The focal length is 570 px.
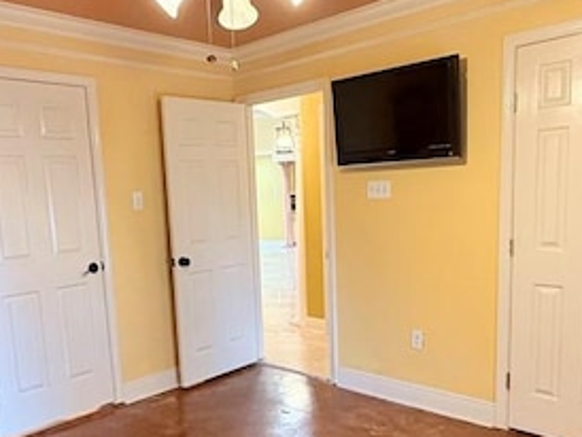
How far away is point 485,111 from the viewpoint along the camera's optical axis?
312cm

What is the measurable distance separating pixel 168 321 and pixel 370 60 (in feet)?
7.08

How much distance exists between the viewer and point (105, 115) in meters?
3.58

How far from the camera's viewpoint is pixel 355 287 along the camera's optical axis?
12.2 feet

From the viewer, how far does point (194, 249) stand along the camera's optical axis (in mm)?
3944

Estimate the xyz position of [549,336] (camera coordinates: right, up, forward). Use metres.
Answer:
(1.29, -0.61, 2.95)

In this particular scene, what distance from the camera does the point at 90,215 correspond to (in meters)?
3.46

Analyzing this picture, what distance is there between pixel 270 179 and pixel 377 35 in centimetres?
878

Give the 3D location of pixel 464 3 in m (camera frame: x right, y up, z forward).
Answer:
(0.87, 1.09, 3.16)

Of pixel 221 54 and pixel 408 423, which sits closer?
pixel 408 423

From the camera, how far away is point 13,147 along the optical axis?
3.12m

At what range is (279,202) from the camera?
1202 cm

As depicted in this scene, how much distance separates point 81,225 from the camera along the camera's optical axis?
11.2 ft

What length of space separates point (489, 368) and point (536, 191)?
3.21 feet

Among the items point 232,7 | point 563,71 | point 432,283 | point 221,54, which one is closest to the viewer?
point 232,7

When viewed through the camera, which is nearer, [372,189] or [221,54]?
[372,189]

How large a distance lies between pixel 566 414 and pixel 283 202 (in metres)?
9.07

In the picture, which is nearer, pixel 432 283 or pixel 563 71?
pixel 563 71

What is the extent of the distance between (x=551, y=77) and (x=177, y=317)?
2.61 m

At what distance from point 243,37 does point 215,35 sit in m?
0.22

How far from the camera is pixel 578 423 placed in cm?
287

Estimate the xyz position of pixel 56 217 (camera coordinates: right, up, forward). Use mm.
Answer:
(-1401, -7, 3293)

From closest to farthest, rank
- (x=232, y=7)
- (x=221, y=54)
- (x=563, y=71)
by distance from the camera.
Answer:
(x=232, y=7), (x=563, y=71), (x=221, y=54)
